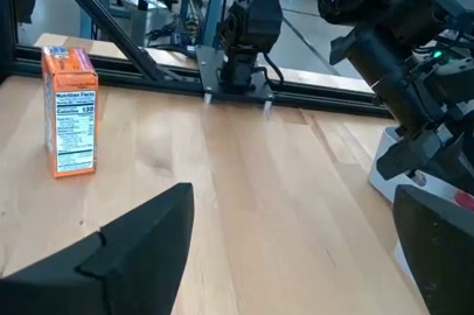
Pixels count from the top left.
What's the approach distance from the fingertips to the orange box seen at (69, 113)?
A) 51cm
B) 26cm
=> B) 26cm
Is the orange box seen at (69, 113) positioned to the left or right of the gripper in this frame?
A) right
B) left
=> B) left
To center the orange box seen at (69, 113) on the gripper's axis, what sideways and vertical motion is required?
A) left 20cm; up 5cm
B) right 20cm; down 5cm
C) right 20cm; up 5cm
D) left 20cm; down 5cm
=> D) left 20cm; down 5cm
